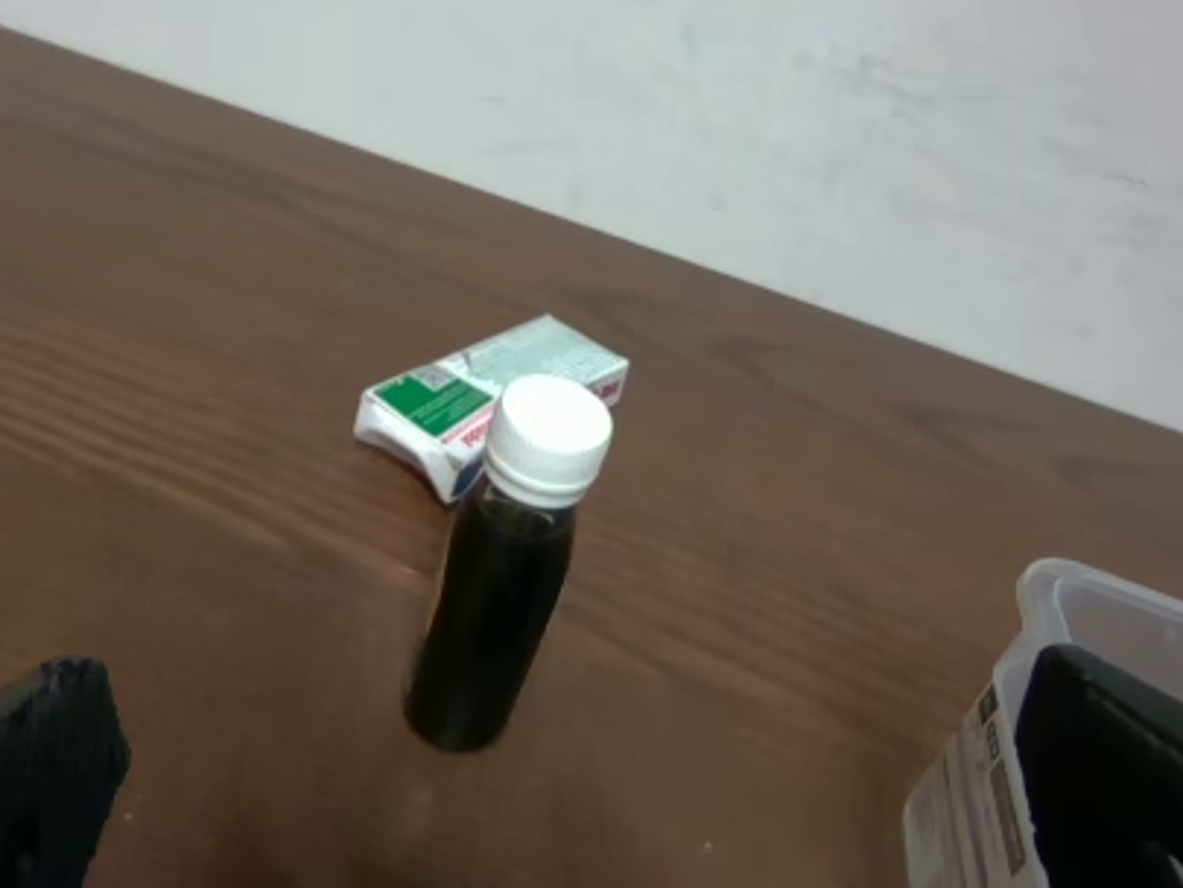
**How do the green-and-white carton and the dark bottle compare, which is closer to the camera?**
the dark bottle

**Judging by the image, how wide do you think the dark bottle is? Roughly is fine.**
31 mm

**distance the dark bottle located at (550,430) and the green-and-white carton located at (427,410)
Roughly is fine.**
137 mm

